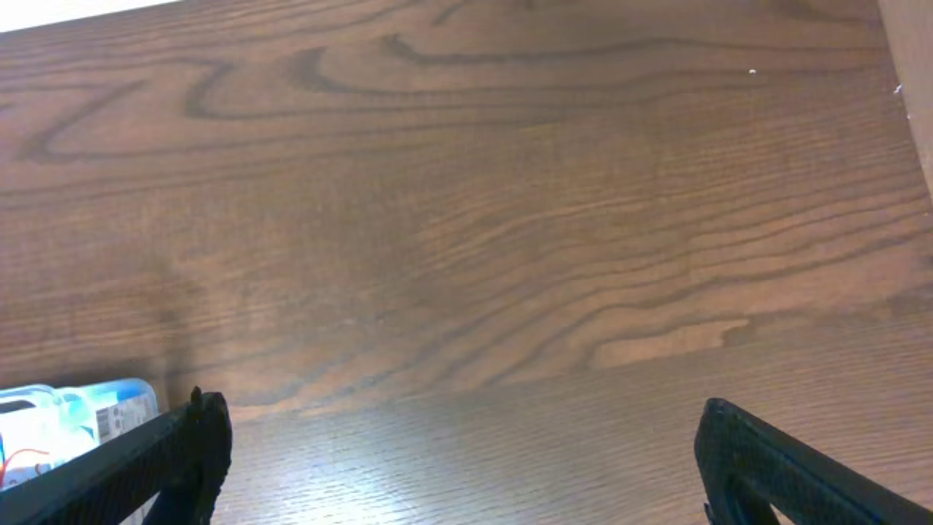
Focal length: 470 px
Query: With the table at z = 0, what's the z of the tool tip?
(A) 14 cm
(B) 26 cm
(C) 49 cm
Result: B
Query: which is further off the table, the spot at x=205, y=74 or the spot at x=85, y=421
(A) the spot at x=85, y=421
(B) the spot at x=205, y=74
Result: A
